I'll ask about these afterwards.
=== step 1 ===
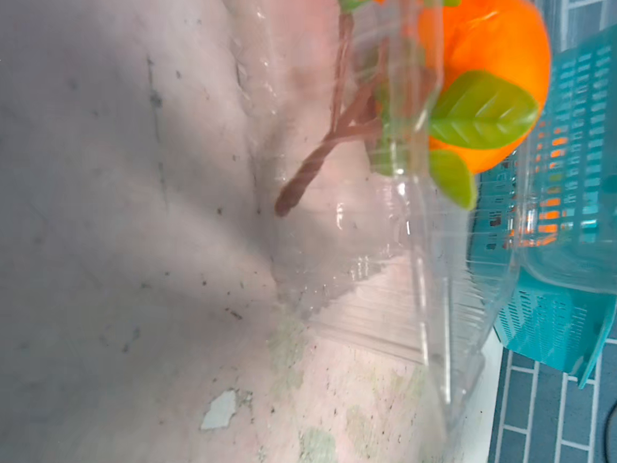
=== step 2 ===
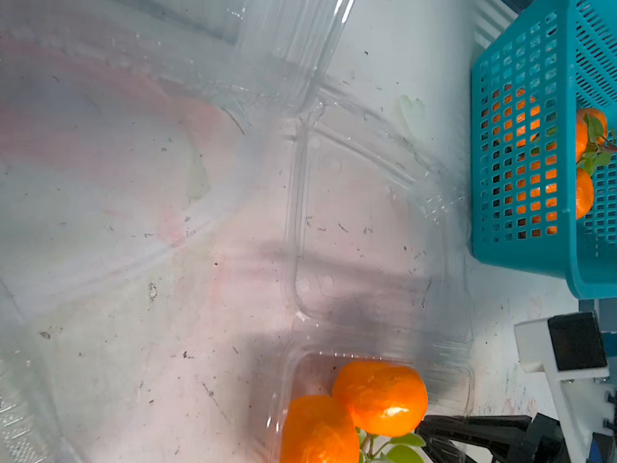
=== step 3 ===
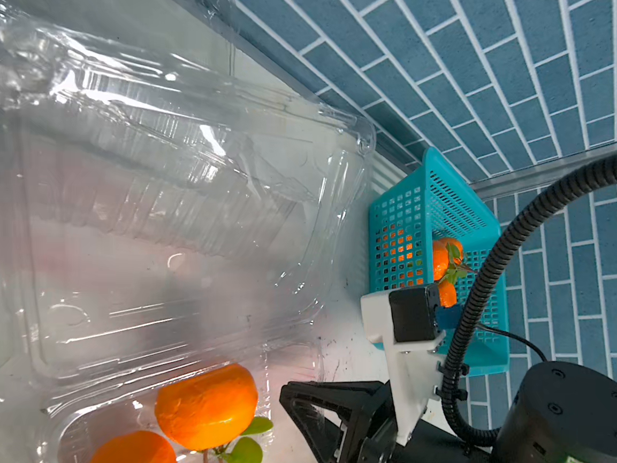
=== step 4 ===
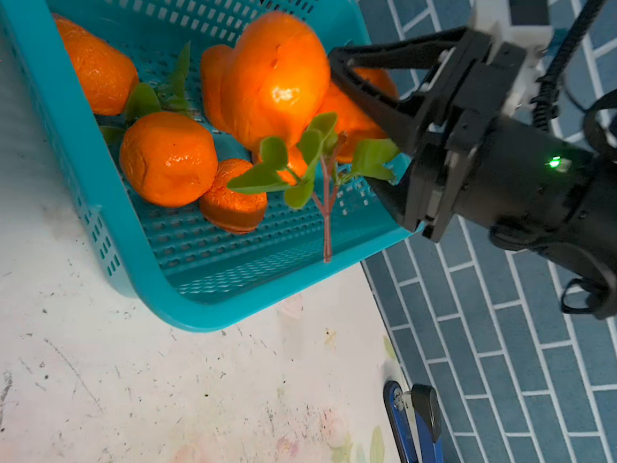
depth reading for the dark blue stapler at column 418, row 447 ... 17 inches
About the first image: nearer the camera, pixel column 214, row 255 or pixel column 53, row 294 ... Pixel column 53, row 294
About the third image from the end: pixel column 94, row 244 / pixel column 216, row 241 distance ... 2 inches
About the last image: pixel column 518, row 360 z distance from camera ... 18 inches
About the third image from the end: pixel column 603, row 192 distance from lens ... 19 inches
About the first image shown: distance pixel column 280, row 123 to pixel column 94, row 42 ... 2 inches
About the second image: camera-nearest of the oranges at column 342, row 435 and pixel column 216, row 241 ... The oranges at column 342, row 435
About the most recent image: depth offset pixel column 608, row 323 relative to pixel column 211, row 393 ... 5 inches
